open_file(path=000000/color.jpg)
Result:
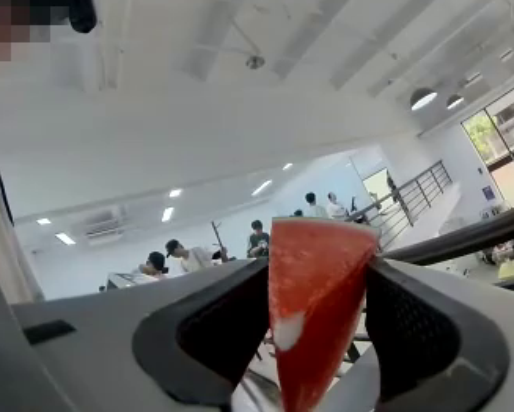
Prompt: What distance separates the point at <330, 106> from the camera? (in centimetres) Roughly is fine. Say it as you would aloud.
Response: Four hundred nineteen centimetres.

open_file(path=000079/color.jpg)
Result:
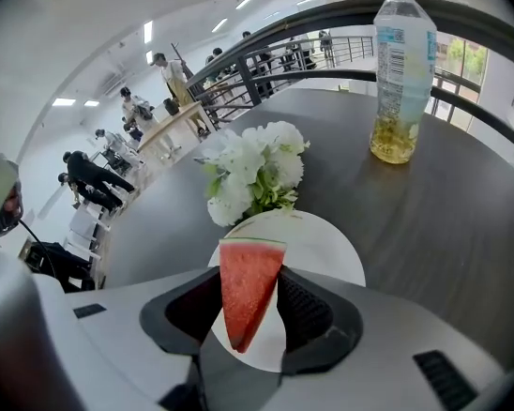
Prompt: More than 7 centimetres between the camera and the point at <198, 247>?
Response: Yep.

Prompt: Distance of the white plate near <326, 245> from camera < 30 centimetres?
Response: Yep.

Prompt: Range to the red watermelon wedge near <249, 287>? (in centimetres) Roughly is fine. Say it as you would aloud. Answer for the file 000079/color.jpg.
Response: Eight centimetres.

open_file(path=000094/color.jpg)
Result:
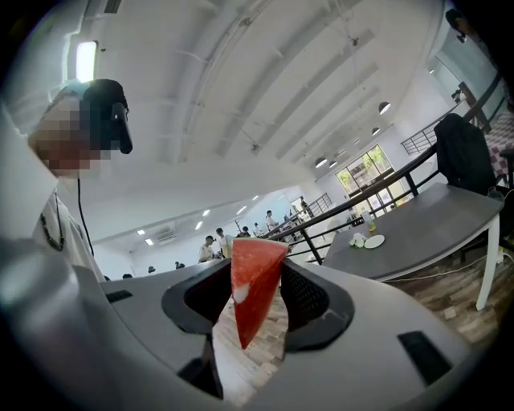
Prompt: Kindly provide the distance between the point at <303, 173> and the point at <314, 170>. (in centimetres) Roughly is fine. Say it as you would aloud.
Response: One hundred twenty-four centimetres.

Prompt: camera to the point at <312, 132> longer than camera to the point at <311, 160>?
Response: Nope.

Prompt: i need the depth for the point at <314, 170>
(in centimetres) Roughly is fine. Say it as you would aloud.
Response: Seven hundred thirty centimetres.

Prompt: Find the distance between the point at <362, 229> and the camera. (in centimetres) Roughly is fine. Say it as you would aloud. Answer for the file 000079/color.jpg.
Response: Thirteen centimetres.

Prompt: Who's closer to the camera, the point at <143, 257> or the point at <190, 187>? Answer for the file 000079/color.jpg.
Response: The point at <143, 257>.

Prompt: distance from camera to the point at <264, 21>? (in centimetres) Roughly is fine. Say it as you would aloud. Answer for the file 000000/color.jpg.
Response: Two hundred forty-six centimetres.

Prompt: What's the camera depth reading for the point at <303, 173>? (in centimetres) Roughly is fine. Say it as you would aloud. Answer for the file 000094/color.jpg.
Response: Six hundred sixty-two centimetres.

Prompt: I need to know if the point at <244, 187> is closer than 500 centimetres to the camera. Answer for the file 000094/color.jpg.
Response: Yep.

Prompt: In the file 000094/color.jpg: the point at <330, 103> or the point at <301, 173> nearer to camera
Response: The point at <330, 103>.

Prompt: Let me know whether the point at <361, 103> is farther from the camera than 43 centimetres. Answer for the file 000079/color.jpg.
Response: Nope.

